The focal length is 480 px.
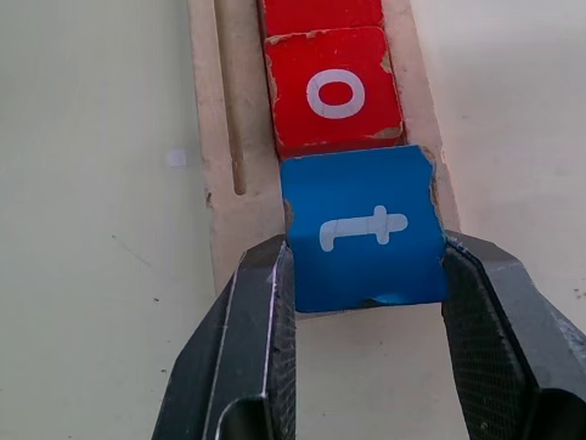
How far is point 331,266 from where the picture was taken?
0.305 ft

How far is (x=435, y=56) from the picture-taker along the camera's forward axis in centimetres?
12.7

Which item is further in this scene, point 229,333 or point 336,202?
point 336,202

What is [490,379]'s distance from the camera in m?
0.067

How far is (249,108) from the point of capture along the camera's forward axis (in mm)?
120

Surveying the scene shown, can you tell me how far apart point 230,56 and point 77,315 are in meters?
0.074

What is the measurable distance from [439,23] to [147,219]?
0.094 m

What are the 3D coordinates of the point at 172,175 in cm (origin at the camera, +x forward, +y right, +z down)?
(12.4, -3.1, -1.1)

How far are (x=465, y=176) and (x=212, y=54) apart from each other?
72mm

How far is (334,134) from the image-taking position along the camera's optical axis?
0.112m

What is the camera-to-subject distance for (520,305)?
66mm

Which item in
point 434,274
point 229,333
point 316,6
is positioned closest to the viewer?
point 229,333

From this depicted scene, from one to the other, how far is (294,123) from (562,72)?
0.246 ft

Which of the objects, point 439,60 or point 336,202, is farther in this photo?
point 439,60

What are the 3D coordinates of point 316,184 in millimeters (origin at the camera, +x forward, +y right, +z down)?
(98, 5, -7)

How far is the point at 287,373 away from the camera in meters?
0.071

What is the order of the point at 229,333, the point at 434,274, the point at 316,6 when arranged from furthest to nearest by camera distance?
1. the point at 316,6
2. the point at 434,274
3. the point at 229,333

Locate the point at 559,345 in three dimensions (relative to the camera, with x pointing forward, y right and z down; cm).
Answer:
(6.1, 3.5, 1.6)

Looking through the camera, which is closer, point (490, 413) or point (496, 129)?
point (490, 413)

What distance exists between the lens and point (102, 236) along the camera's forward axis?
0.398 feet

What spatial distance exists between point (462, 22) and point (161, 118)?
8.6cm

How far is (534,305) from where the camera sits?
0.066m
